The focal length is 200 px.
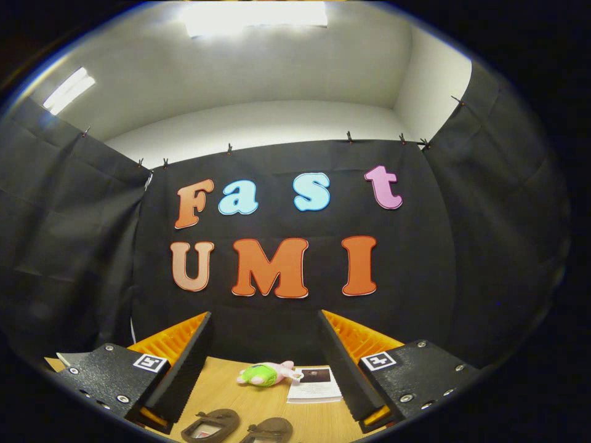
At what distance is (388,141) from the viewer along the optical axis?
1.11 m

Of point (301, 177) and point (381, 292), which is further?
point (301, 177)

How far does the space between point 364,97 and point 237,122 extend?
1549 millimetres

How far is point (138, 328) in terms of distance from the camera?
0.80m

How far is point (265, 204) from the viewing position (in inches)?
41.64

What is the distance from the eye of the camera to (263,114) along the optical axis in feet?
6.18

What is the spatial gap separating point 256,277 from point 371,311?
0.57 metres

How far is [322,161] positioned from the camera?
3.655ft

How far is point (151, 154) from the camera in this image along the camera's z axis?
1736 millimetres

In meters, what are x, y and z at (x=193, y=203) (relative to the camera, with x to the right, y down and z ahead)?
(-0.634, -0.138, 1.150)

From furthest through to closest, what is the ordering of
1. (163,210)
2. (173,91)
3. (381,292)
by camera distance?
(173,91)
(163,210)
(381,292)

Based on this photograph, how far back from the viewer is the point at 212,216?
1.08 meters

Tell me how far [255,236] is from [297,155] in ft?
1.99

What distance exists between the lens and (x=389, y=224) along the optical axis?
36.16 inches

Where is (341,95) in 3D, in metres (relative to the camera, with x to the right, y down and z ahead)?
(0.607, -1.701, 1.906)

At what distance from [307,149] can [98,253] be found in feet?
4.78

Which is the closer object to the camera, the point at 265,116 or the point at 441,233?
the point at 441,233
